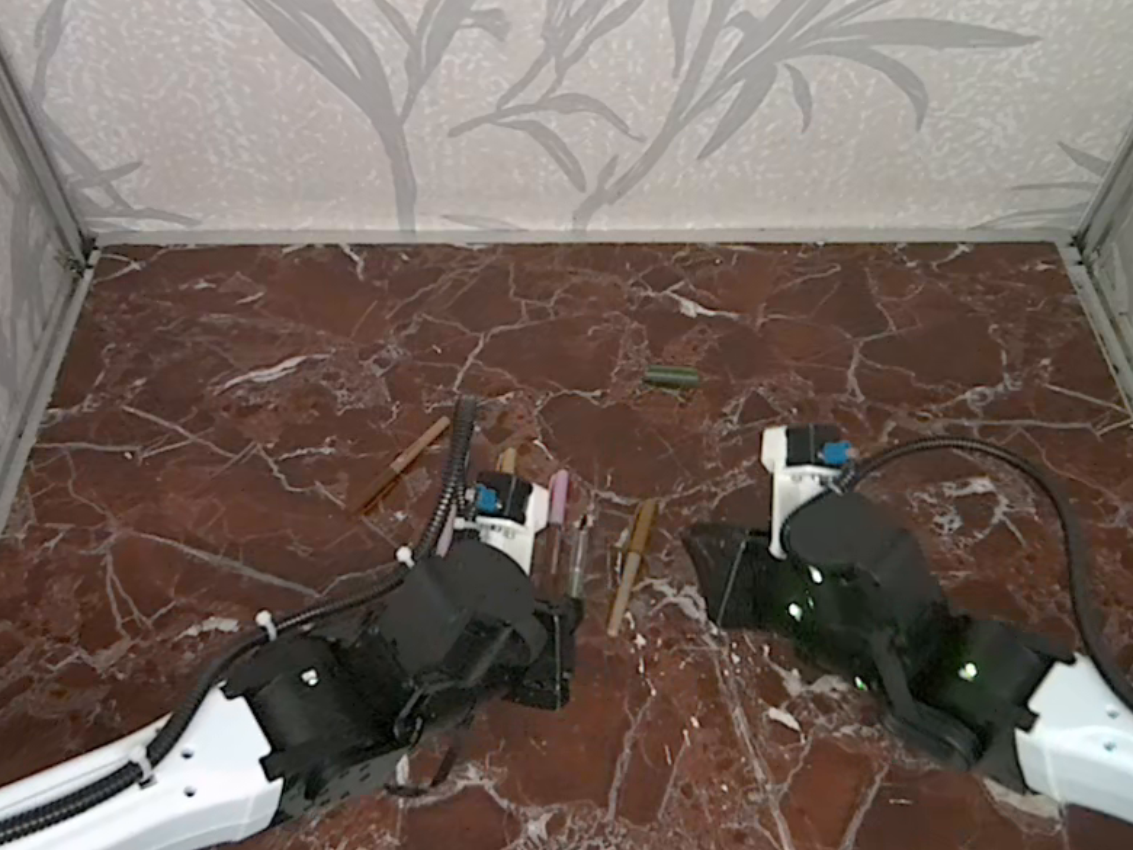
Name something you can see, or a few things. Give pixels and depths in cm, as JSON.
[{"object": "brown pen", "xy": [435, 430], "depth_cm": 107.1}]
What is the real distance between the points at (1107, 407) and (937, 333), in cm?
18.0
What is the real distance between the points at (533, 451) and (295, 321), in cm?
30.7
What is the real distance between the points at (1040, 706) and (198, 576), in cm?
70.7
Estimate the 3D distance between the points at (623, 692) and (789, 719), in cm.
13.8
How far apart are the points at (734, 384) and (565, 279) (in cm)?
22.7
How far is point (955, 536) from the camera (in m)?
0.998
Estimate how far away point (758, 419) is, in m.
1.085
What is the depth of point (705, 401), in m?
1.099
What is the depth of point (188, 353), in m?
1.135
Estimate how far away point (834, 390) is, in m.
1.107
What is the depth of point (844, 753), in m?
0.869
